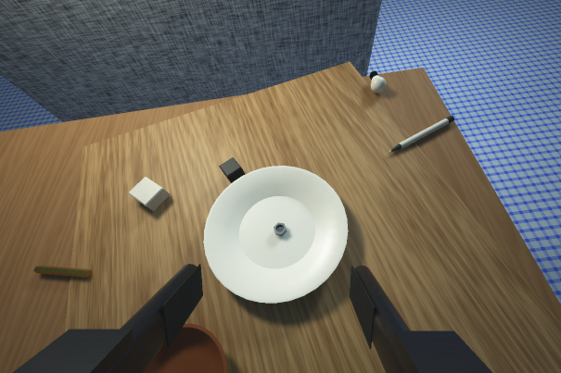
Give the lateral move that would center the gripper on the block at (148, 193).
A. left by 0.167 metres
B. right by 0.167 metres
A
how much further does the gripper need to advance to be level with the block at (148, 193)
A. 0.232 metres
B. 0.153 metres
B
Up or down from the gripper's aim in the wrist cam: how far to the pen?
A. up by 0.103 metres
B. down by 0.103 metres
A
how far to strafe and how far to raise or lower to aim at the block at (232, 169)
A. left by 0.065 metres; down by 0.058 metres
B. left by 0.065 metres; up by 0.058 metres
C. right by 0.065 metres; up by 0.058 metres
D. right by 0.065 metres; down by 0.058 metres
B
The plate at (256, 242) sideways from the fingers: how far?
A. right by 0.032 metres
B. left by 0.032 metres
B
Suppose you drive the end effector forward by 0.1 metres. Would you still come up short of the block at (232, 169)?
A. Yes
B. No
A
Tell me the up/down offset of the block at (148, 193) relative to the end effector's line of sight in the wrist image.
A. down by 0.029 metres
B. up by 0.029 metres
B
how do i move the hand so it points straight at the bulb, left/right and up/down
A. right by 0.130 metres; down by 0.178 metres
B. left by 0.130 metres; up by 0.178 metres
C. right by 0.130 metres; up by 0.178 metres
D. left by 0.130 metres; down by 0.178 metres
C
